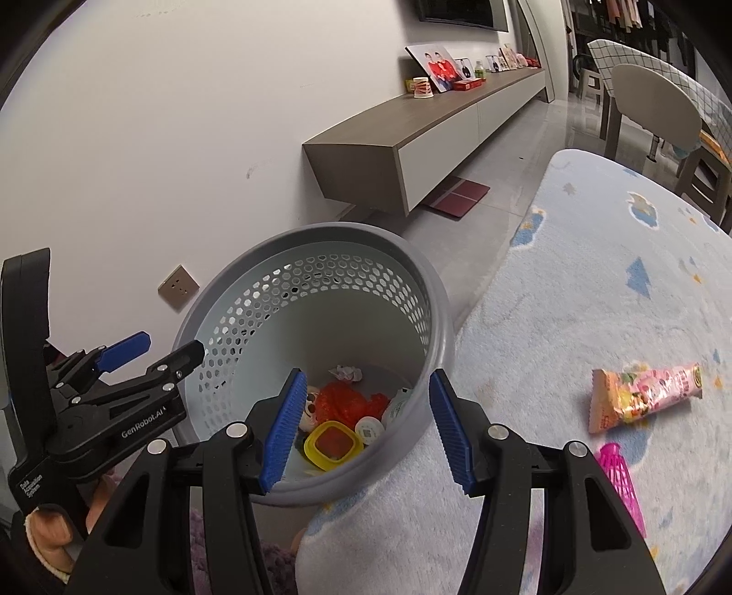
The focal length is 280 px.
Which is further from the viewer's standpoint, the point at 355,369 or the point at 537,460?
the point at 355,369

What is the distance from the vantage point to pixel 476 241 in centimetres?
84.3

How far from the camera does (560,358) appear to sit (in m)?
0.167

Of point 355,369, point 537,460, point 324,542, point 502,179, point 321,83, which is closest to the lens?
point 537,460

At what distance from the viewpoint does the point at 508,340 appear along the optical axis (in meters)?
0.186

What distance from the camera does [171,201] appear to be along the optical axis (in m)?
0.496

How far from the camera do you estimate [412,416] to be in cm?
15.2

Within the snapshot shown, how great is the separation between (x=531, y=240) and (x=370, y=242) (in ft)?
0.523

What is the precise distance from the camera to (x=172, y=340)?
2.060ft

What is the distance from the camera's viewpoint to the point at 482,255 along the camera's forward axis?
808mm

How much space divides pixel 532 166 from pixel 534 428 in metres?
1.384

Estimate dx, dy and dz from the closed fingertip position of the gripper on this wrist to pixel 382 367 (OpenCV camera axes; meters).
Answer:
(0.022, 0.049, 0.304)

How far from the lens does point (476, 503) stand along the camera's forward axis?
5.11 inches

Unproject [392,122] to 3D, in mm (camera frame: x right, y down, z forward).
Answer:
(70, -529, 652)

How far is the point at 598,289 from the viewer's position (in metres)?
0.186

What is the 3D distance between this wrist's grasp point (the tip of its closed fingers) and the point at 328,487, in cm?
6.8

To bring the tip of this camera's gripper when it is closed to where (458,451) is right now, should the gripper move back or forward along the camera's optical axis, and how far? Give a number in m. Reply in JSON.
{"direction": "back", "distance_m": 0.052}

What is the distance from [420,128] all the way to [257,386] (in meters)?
0.667

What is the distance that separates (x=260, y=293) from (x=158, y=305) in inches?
18.21

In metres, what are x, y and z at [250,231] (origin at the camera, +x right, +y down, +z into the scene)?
(-0.322, -0.222, 0.701)

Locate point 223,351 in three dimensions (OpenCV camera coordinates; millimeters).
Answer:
(-169, 46, 299)

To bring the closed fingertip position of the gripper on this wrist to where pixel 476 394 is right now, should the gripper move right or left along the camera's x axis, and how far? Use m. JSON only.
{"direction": "right", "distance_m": 0.071}

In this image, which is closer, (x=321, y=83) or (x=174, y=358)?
(x=174, y=358)

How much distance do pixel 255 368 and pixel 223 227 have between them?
46.9 centimetres

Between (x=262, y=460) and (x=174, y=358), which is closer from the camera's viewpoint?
(x=262, y=460)

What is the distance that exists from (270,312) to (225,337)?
67 millimetres

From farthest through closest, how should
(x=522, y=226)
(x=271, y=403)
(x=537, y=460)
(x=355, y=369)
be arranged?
(x=355, y=369)
(x=522, y=226)
(x=271, y=403)
(x=537, y=460)
